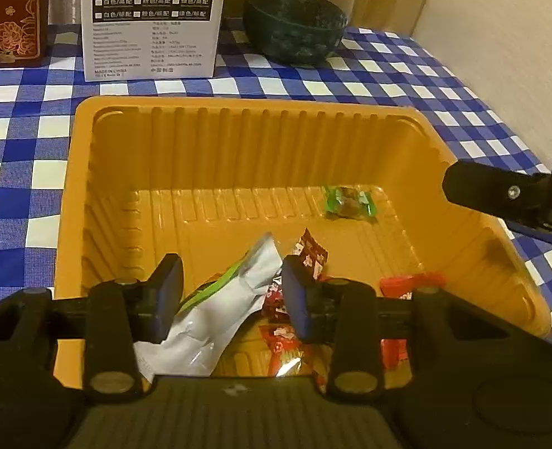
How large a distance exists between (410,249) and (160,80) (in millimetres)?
286

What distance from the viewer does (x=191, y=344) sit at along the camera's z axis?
0.210 metres

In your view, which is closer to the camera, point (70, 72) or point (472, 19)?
point (70, 72)

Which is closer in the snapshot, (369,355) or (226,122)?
(369,355)

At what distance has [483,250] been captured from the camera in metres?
0.267

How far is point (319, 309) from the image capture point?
10.0cm

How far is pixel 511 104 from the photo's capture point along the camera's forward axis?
0.510 meters

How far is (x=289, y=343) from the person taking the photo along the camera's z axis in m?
0.230

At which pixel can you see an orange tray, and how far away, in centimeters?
(190, 122), 27.3 centimeters

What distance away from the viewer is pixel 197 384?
0.210 feet

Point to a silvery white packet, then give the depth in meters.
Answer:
(212,328), 0.218 meters

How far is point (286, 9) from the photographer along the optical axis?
40.2 centimetres

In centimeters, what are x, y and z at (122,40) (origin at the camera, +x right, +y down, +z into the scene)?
(-14.1, -16.9, 34.0)

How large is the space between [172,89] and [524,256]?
382 millimetres

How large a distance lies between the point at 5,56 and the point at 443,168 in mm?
419

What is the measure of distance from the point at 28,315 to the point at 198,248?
20.2 cm

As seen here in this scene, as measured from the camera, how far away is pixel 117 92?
360 mm

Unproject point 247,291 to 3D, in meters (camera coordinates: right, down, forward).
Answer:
(-0.016, 0.039, 0.237)

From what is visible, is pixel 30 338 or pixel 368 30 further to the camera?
pixel 368 30

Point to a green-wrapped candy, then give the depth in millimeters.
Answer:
(349,200), 320 millimeters
